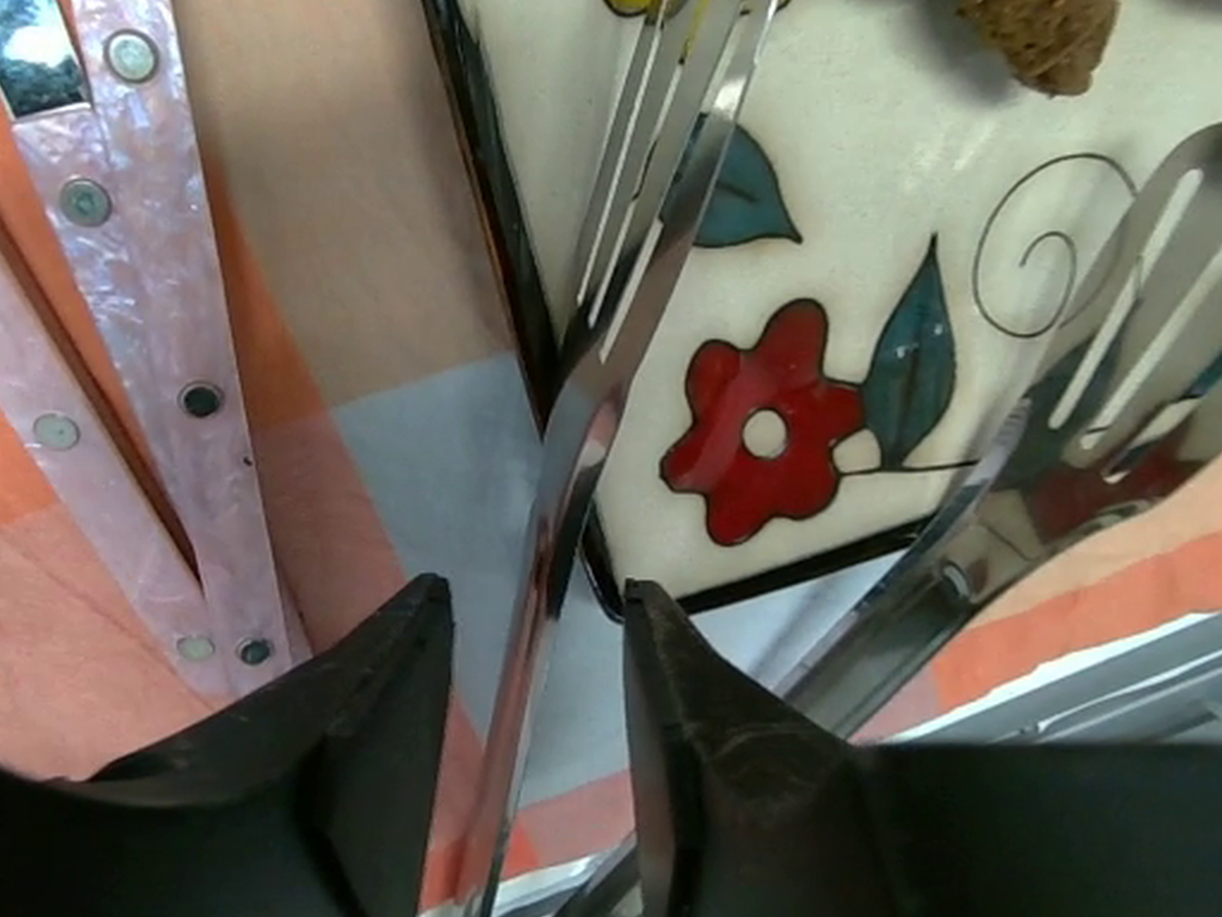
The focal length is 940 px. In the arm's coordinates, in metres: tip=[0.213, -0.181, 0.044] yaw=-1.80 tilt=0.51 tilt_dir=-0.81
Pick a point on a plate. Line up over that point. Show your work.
Plate: pixel (912, 208)
Spot straight below the gripper: (494, 517)
Error right in the image ≈ 0.073 m
Error up in the image ≈ 0.054 m
Image right, in the arm's axes = (cos(yaw), sin(yaw)) = (cos(-1.80), sin(-1.80)) = (-0.227, -0.974)
Image up, in the arm's axes = (-sin(yaw), cos(yaw)) = (0.974, -0.227)
Move = error right · image right + error up · image up = 0.073 · (-0.227, -0.974) + 0.054 · (0.974, -0.227) = (0.036, -0.083) m
Goal = tip + move = (0.213, -0.181) + (0.036, -0.083) = (0.249, -0.264) m
Length of the move = √(0.036² + (-0.083)²) = 0.090 m
Lined up before moving (within 0.02 m)? 0.090 ≥ 0.02, so no
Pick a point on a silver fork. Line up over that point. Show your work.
Silver fork: pixel (616, 306)
Spot straight below the gripper: (494, 517)
Error right in the image ≈ 0.009 m
Error up in the image ≈ 0.048 m
Image right, in the arm's axes = (cos(yaw), sin(yaw)) = (cos(-1.80), sin(-1.80)) = (-0.227, -0.974)
Image up, in the arm's axes = (-sin(yaw), cos(yaw)) = (0.974, -0.227)
Move = error right · image right + error up · image up = 0.009 · (-0.227, -0.974) + 0.048 · (0.974, -0.227) = (0.045, -0.020) m
Goal = tip + move = (0.213, -0.181) + (0.045, -0.020) = (0.258, -0.201) m
Length of the move = √(0.045² + (-0.020)²) = 0.049 m
Lined up before moving (within 0.02 m)? 0.049 ≥ 0.02, so no
